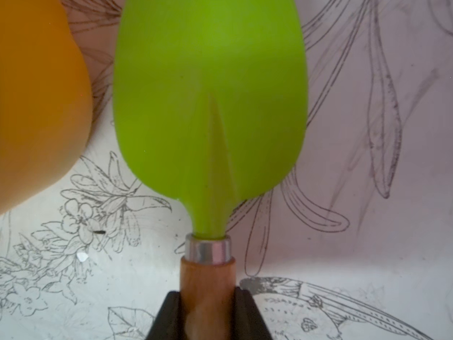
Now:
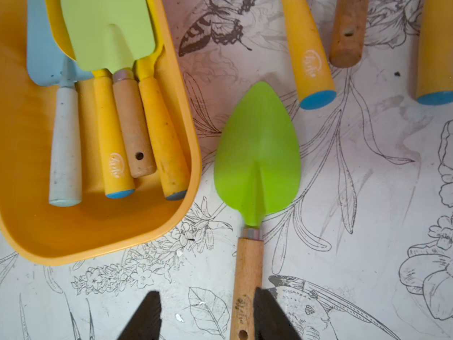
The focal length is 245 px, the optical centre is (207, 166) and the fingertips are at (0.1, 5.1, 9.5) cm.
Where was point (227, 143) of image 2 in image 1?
[132, 41]
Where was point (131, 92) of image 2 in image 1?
out of view
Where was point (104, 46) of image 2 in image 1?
out of view
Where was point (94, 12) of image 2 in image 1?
out of view
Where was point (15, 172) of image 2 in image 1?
out of view
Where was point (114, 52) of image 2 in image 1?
out of view
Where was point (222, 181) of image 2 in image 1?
[134, 134]
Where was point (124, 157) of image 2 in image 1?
out of view
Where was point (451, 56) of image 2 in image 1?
out of view
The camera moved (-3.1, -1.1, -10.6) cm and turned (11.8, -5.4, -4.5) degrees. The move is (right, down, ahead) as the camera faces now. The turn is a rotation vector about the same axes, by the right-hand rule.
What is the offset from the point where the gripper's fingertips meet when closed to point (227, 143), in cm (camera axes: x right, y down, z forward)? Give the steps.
Match in image 1: (132, 41)
Lens distortion: small
Without the rotation = (132, 41) rotated by (-11.8, 5.4, 4.5) degrees = (169, 97)
Shift in x = 169 - 227 = -58 px
Pixels from centre = 169 - 207 = -38 px
Depth = (focal length * move right - pixels from centre * move ahead) / shift = (245 * (-3.1) - (-38) * (-10.6)) / (-58) = (-759.5 - 402.8) / (-58) = -1162.3 / (-58) = 20.0 cm
Right of the camera = (x - centre x) * depth / focal length = (227 - 207) * 20.0 / 245 = 1.6 cm
Down from the camera = (y - centre y) * depth / focal length = (143 - 166) * 20.0 / 245 = -1.9 cm
From the fingertips = (right, down, depth) - fingertips = (1.6, -1.9, 20.0) - (0.1, 5.1, 9.5) = (1.5, -7.0, 10.5) cm
Would the fingertips close on that exact spot? no
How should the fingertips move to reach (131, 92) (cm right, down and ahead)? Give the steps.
Match in image 1: out of view, so can't triangulate
Depth ≈ 21.1 cm
Right of the camera ≈ -6.6 cm
Down from the camera ≈ -5.9 cm
From the fingertips = (right, down, depth) - fingertips = (-6.6, -5.9, 21.1) - (0.1, 5.1, 9.5) = (-6.7, -11.0, 11.6) cm
Would the fingertips close on that exact spot? no
